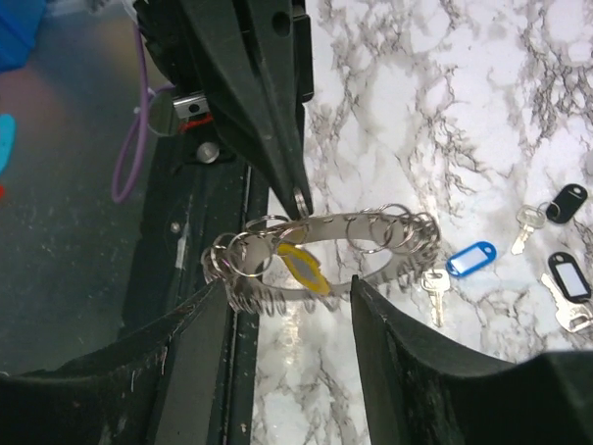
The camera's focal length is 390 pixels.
Prompt: In a list sorted by increasing x-coordinate, would an object exactly at the image centre come before or after the black tag at (563, 208)?
Response: before

Prompt: The gripper is over the black tag at (563, 208) and must go to the yellow-tagged key at (304, 267). Which way across the image should it move, left or right?
Response: left

Prompt: If someone looks at this photo as it is, which side, left or right, should they search for the blue tag at (480, 254)?
Response: right

Prompt: If the photo is flipped horizontally, on which side of the blue tag at (480, 254) would the yellow-tagged key at (304, 267) appear: right or left?
Response: right

